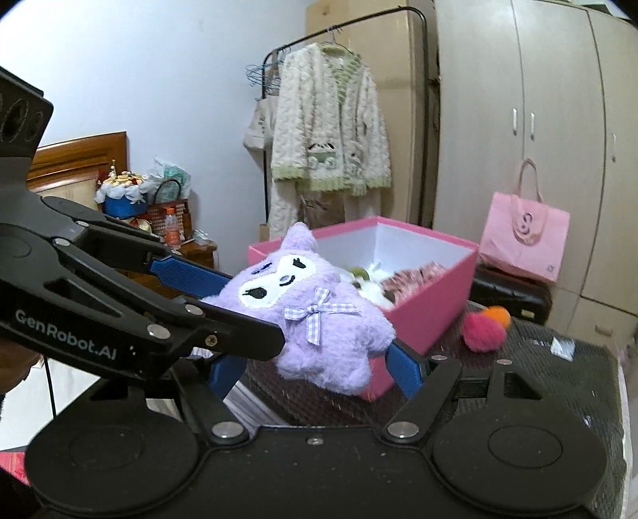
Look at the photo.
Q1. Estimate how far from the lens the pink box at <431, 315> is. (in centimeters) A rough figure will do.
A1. 31

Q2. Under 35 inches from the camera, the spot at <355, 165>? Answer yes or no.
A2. No.

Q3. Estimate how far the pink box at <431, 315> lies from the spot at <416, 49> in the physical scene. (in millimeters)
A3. 1387

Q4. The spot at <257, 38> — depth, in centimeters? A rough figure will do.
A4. 128

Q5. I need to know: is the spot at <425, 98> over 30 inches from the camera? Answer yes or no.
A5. Yes.

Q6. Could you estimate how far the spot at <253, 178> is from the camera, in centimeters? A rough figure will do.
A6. 162

